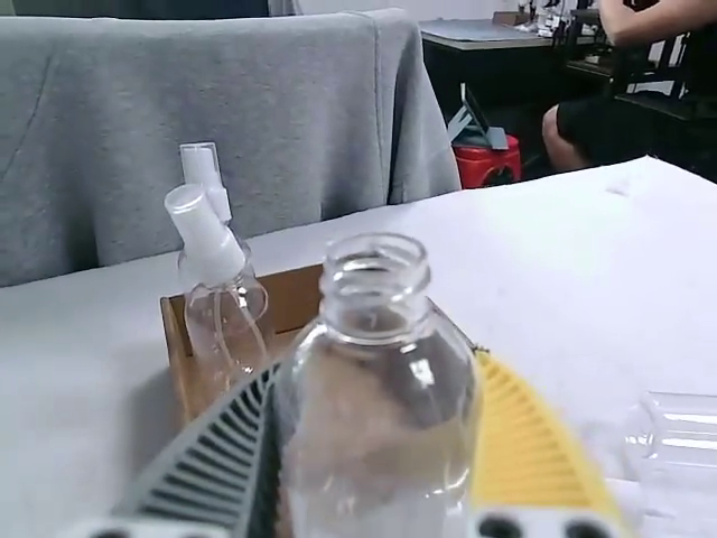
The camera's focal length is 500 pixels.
For the log: distance between point (453, 251) and point (179, 120), in inches? Don't use digits. twelve inches
Quick one: depth of point (165, 379), in inches? Don't use digits. fifteen inches
What's the depth to point (53, 49), in inches? Don't use digits. sixteen inches
depth check: point (139, 461) beyond point (453, 251)? no
camera to point (179, 120) distance pls
Report lengths in inches. Don't use digits. nineteen inches
Tell me the distance from the viewpoint to point (266, 179). Report lengths in inches. Don't use digits. twenty-two inches
